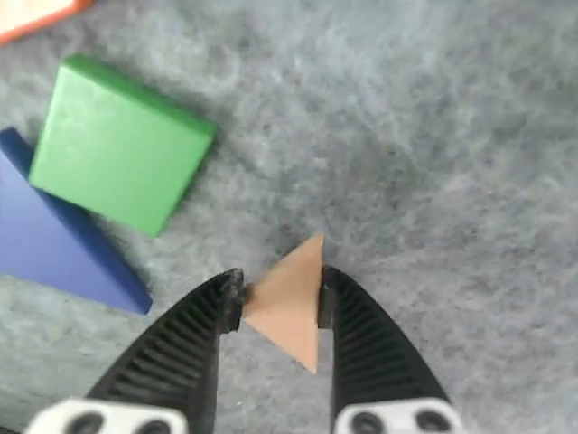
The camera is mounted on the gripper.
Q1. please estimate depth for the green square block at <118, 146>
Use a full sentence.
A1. Along the camera's viewing axis, the green square block at <118, 146> is 10.0 cm out.

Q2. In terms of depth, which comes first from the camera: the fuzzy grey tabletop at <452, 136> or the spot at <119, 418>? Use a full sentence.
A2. The nearer to the camera, of the fuzzy grey tabletop at <452, 136> and the spot at <119, 418>, is the spot at <119, 418>.

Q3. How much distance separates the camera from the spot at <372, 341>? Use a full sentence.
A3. The depth of the spot at <372, 341> is 9.5 cm.

